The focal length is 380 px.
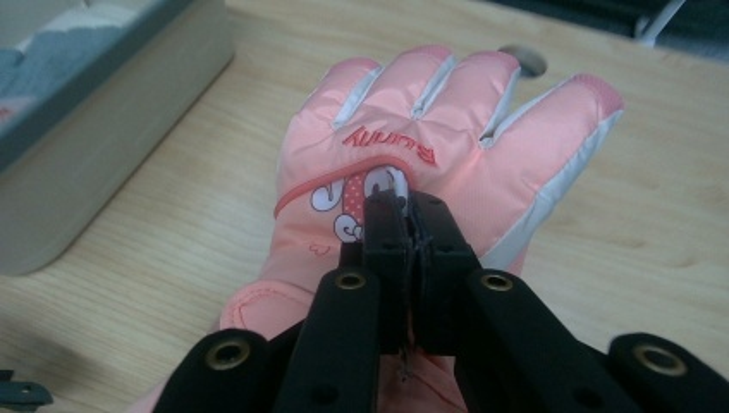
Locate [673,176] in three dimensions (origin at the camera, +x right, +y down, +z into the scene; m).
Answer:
(0.246, -0.024, 0.295)

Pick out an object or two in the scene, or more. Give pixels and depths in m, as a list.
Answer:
- pink glove [447,145]: 0.126 m

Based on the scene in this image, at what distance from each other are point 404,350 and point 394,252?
2.5 centimetres

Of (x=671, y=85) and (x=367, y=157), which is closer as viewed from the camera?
(x=367, y=157)

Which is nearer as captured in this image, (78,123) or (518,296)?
(518,296)

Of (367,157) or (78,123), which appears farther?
(78,123)

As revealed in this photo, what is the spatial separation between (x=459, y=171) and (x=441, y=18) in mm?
326

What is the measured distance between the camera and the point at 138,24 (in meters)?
0.22

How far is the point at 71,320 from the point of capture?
213 mm

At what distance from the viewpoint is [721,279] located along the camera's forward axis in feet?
0.82

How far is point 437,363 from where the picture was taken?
8.7 centimetres

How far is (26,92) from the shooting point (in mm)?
259

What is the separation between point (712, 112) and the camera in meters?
0.34

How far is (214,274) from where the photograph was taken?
23.2 cm

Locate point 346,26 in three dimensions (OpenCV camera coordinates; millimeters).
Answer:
(-17, -178, 371)

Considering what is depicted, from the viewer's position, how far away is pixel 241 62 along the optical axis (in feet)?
1.09

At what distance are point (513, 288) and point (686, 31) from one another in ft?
6.60

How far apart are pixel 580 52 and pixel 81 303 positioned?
0.46m
